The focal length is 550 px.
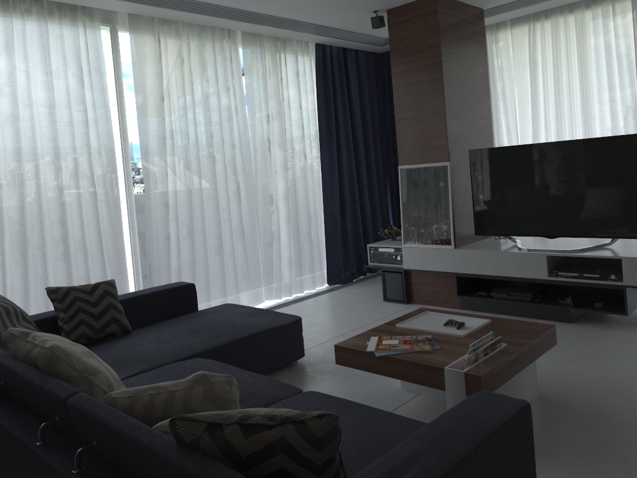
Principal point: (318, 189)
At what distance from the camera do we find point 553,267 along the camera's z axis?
3.99m

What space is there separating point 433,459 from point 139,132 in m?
3.61

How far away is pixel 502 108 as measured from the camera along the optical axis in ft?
18.5

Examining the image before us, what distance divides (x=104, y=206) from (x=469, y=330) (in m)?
2.81

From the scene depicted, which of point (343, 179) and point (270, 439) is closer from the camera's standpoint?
point (270, 439)

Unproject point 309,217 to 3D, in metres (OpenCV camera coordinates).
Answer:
(-0.09, 0.28, 5.59)

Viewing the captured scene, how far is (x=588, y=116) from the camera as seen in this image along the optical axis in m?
5.06

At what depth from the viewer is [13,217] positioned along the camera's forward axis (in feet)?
12.1

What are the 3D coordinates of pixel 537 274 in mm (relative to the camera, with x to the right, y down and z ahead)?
(1577, 610, 3951)

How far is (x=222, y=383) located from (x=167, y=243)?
2959 mm

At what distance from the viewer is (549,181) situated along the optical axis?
4.04 metres

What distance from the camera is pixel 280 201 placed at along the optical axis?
17.7 feet

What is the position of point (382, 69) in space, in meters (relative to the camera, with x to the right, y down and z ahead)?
(0.76, -1.43, 6.52)

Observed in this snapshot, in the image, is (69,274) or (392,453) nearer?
(392,453)

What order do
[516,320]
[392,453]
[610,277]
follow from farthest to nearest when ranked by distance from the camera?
[610,277]
[516,320]
[392,453]

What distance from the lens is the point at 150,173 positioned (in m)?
4.37

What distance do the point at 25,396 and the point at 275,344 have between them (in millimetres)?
1613

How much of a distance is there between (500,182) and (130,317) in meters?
2.89

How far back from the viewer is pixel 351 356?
270 centimetres

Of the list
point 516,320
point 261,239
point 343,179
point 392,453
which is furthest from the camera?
point 343,179

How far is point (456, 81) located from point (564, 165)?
113 cm

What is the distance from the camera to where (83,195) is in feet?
13.3

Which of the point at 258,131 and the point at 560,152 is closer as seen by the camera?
the point at 560,152
